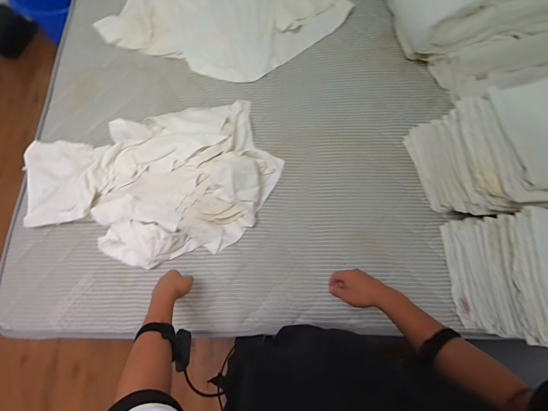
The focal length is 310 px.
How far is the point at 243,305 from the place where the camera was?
86.2 centimetres

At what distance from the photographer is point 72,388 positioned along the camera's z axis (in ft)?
4.315

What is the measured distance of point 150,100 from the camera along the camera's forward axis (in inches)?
40.56

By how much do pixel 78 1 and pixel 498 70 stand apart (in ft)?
5.039

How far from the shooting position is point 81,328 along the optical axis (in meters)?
0.803

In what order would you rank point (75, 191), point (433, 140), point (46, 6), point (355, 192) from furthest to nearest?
point (46, 6)
point (355, 192)
point (433, 140)
point (75, 191)

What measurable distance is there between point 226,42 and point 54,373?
1565 millimetres

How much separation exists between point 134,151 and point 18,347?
3.523ft

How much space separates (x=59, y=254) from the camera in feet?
2.760

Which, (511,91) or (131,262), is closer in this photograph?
(131,262)

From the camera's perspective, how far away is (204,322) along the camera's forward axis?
83.2cm

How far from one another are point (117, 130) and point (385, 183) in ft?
2.953

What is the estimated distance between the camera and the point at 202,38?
1.085m

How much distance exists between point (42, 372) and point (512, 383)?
1622 millimetres

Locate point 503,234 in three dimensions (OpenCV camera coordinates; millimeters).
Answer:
(522, 64, 767)

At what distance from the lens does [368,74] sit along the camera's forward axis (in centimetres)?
112.4

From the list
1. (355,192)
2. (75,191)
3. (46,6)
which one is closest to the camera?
(75,191)

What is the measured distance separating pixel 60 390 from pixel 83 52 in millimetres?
1405

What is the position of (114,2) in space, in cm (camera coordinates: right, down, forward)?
(-64.7, -82.4, 113.9)

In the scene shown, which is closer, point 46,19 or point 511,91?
point 511,91

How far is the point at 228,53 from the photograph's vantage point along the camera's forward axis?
1084 mm

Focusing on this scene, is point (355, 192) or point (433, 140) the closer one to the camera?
point (433, 140)

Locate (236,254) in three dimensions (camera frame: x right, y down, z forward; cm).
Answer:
(-11.4, 14.1, 90.8)
